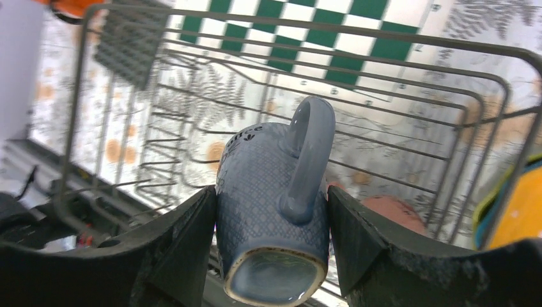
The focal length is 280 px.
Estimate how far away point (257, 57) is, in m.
0.335
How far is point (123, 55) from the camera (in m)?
0.425
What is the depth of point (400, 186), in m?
0.275
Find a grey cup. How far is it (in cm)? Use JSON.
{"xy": [271, 217], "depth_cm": 11.7}
